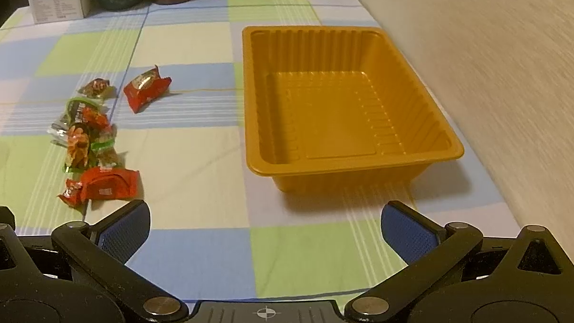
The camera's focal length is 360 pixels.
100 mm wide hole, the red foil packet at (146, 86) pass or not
Yep.

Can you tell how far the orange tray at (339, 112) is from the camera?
462 mm.

